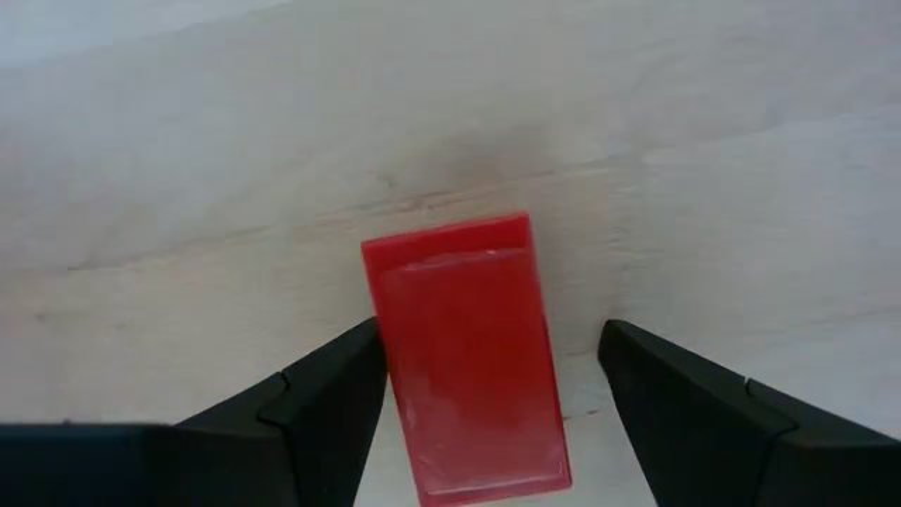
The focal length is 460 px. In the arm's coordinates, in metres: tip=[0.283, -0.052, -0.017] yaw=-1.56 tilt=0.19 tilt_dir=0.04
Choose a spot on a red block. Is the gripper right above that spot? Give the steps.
Red block: at (468, 354)
Where the gripper would land: (496, 337)
Gap right in the image: about -0.007 m
Gap up in the image: about 0.005 m, ignoring height (the point only appears below the landing spot because of the viewpoint)
Image right, in the arm's axes = (cos(yaw), sin(yaw)) = (cos(-1.56), sin(-1.56)) = (0.011, -1.000)
Image up, in the arm's axes = (-sin(yaw), cos(yaw)) = (1.000, 0.011)
Move = gap right * image right + gap up * image up = -0.007 * (0.011, -1.000) + 0.005 * (1.000, 0.011) = (0.005, 0.007) m
Target = tip + move = (0.283, -0.052) + (0.005, 0.007) = (0.288, -0.045) m
Distance to move = sqrt(0.005^2 + 0.007^2) = 0.009 m
Lined up (within 0.02 m)? 0.009 < 0.02, so yes
